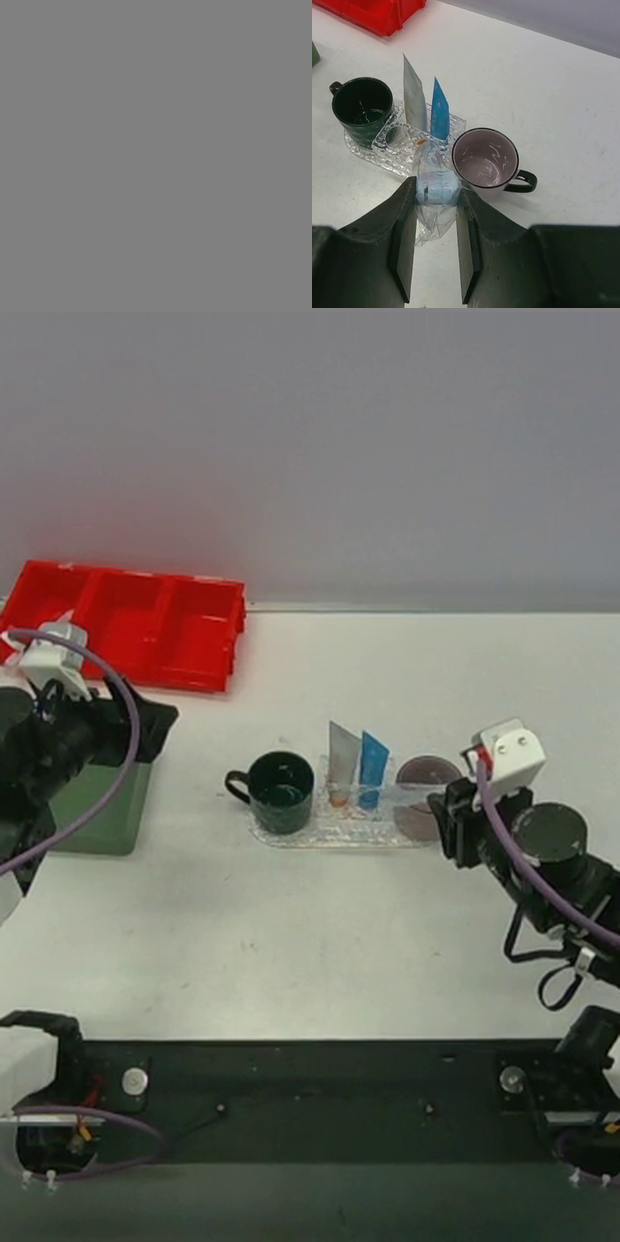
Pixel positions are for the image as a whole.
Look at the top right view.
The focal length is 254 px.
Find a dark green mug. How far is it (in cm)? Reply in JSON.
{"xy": [363, 103], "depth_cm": 43.2}
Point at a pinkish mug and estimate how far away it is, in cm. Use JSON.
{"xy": [486, 157], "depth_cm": 40.6}
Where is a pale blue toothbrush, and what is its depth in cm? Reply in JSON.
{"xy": [438, 174], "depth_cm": 14.3}
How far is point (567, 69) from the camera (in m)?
0.524
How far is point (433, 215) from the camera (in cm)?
14.1
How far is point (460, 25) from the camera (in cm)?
57.5
